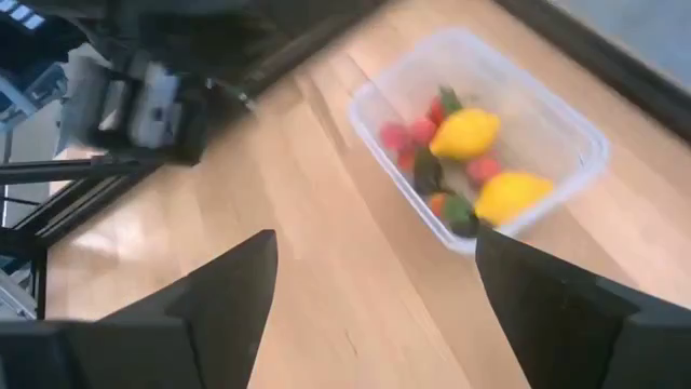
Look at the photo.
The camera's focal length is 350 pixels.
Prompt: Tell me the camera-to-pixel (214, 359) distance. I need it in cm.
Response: ~7.0 centimetres.

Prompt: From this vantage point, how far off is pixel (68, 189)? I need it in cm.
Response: ~53.0 centimetres.

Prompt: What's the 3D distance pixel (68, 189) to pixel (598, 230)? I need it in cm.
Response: ~67.4 centimetres.

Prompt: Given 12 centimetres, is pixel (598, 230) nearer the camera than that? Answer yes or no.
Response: No.

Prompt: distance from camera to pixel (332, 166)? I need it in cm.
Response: ~39.2 centimetres.

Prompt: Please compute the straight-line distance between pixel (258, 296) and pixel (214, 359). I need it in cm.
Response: ~2.5 centimetres.

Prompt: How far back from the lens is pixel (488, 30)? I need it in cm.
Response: ~38.2 centimetres.

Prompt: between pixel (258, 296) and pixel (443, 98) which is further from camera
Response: Pixel (443, 98).

